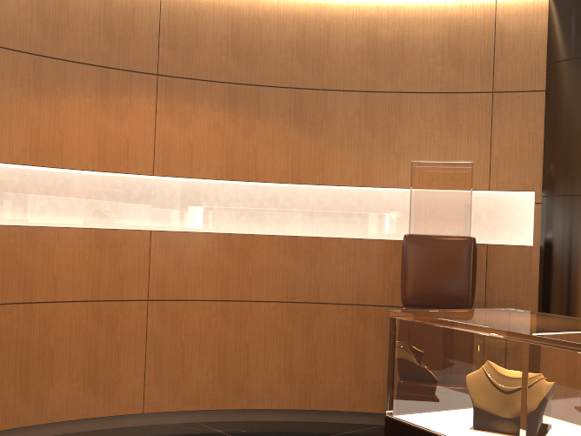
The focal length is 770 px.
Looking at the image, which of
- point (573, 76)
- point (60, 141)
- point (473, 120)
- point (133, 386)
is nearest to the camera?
point (573, 76)

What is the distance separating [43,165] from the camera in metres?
5.11

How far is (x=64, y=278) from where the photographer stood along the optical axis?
523 centimetres

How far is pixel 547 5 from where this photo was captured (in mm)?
5868

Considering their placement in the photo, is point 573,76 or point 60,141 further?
point 60,141

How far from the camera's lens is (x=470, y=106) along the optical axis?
6012 millimetres

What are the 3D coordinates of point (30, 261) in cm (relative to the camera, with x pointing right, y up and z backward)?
(-174, -29, -506)

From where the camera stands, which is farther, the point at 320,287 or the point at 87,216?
the point at 320,287

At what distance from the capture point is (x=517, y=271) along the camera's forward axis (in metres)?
5.89

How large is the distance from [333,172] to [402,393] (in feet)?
11.4

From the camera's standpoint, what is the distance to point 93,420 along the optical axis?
17.9 feet

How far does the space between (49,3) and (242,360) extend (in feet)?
9.68

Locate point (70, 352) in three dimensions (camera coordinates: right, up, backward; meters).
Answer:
(-1.53, -0.93, -5.27)

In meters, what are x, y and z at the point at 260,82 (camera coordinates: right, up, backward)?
(-0.23, 1.05, -5.96)

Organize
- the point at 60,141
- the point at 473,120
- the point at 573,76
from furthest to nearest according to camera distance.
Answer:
the point at 473,120, the point at 60,141, the point at 573,76

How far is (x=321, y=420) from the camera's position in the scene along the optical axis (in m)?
6.09

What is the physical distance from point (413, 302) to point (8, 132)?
2.90 metres

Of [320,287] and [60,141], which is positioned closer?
[60,141]

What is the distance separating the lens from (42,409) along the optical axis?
5135 mm

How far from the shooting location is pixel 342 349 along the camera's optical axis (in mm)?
6049

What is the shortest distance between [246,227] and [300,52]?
143 cm

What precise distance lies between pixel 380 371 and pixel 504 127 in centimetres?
208

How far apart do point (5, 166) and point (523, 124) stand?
12.3 feet
